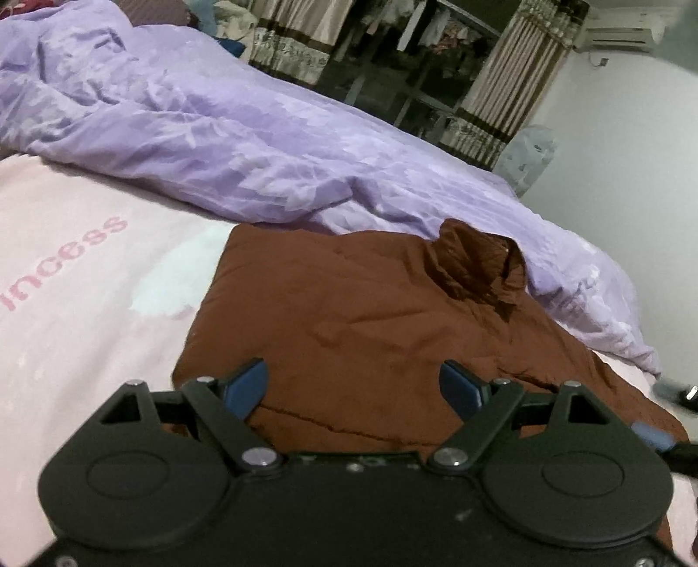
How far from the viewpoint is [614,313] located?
2.100ft

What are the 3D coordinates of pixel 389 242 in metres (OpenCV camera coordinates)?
(0.038, -0.047, 0.374)

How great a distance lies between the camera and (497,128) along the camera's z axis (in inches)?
86.47

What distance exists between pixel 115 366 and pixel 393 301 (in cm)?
22.6

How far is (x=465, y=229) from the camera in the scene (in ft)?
1.220

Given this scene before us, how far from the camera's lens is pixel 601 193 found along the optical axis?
155.6 centimetres

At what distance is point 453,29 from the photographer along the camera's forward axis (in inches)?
87.11

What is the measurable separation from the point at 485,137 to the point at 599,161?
94.0cm

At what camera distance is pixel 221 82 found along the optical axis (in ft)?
1.730

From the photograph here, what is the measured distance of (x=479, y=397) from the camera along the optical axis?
3.98 inches

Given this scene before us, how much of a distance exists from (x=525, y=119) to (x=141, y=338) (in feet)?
9.330

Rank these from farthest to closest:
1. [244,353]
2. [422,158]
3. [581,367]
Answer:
[422,158], [581,367], [244,353]

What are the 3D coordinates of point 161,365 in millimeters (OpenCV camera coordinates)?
(-130, 55, 184)

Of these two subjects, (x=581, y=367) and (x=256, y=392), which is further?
(x=581, y=367)

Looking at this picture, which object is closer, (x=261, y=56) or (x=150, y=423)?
(x=150, y=423)

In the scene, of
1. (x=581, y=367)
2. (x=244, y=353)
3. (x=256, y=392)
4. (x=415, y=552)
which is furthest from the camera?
(x=581, y=367)

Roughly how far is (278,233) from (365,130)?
0.447 m

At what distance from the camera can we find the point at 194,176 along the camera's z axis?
1.025 feet

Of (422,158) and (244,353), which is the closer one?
(244,353)

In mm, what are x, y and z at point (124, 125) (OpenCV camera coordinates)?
(-282, -191, 286)

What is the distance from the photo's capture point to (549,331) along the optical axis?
16.41 inches

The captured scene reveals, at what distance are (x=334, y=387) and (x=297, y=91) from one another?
4.843 feet

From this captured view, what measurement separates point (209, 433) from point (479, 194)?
0.669 metres
